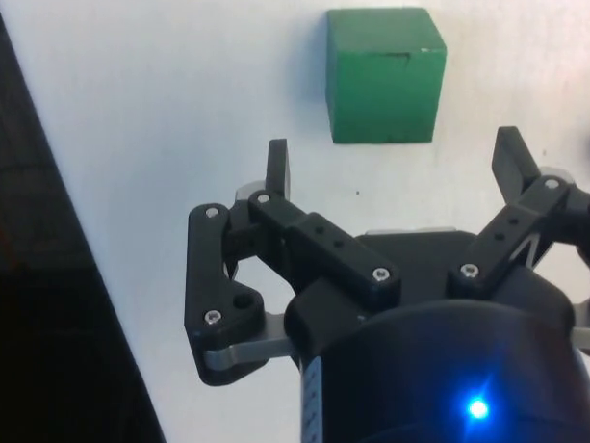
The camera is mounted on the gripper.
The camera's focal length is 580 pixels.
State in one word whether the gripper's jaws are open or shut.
Open
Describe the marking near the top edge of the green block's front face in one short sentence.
There is a small dark scuff or chip along the edge.
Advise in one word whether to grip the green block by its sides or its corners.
Sides
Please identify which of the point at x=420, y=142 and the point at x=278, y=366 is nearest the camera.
The point at x=420, y=142.
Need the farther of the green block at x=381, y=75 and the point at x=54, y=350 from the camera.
The point at x=54, y=350.
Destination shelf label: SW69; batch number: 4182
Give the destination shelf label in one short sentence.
The destination shelf label is SW69.
